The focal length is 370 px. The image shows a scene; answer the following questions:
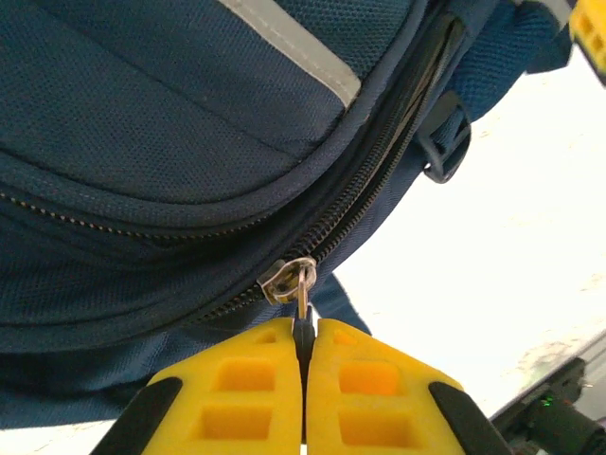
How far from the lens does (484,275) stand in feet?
1.109

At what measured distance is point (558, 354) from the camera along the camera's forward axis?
0.458 m

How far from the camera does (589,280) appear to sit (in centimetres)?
44.4

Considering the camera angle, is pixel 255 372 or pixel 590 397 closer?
pixel 255 372

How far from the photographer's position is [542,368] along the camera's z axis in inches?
17.60

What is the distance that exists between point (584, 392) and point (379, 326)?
454mm

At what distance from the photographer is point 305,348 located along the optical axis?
0.258 feet

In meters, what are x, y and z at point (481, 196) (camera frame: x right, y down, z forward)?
(0.151, -0.025, 0.306)

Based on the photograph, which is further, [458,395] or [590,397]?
[590,397]

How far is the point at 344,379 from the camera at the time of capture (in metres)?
0.071

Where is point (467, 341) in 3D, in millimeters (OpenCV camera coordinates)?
(161, 111, 353)

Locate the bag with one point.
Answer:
[143,122]

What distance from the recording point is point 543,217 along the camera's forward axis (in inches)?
14.17

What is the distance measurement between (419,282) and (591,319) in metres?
0.344

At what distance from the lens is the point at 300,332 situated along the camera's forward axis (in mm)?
82

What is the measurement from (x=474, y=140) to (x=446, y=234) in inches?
3.01

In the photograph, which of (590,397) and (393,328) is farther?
(590,397)

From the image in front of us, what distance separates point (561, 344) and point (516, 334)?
11.6cm
